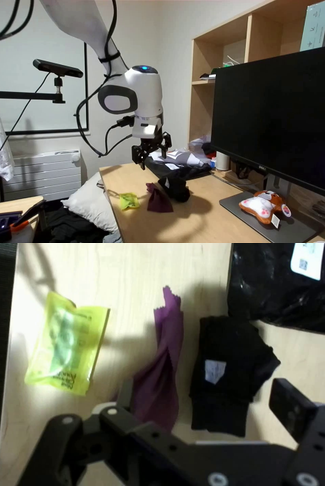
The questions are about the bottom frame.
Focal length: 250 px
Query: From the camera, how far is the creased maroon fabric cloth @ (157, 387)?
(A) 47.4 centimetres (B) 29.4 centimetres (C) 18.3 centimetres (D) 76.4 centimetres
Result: B
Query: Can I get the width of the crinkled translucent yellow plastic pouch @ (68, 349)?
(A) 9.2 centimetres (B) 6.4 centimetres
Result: B
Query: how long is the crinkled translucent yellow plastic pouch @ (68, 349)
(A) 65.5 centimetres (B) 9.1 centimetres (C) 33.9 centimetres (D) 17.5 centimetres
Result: B
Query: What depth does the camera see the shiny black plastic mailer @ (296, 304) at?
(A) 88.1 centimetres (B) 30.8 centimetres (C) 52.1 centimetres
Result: B
